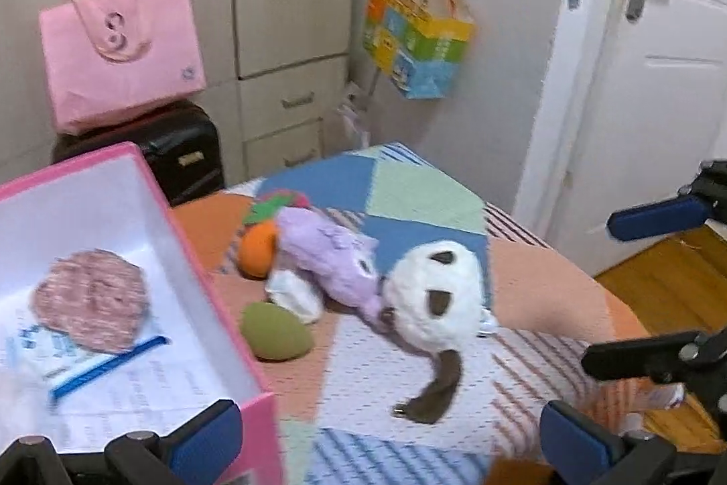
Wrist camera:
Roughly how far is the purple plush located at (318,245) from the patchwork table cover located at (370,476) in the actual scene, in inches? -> approx 6.5 in
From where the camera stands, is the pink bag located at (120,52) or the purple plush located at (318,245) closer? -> The purple plush.
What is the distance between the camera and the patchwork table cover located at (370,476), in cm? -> It's 30.4 cm away.
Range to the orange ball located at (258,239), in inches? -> That's 16.0 in.
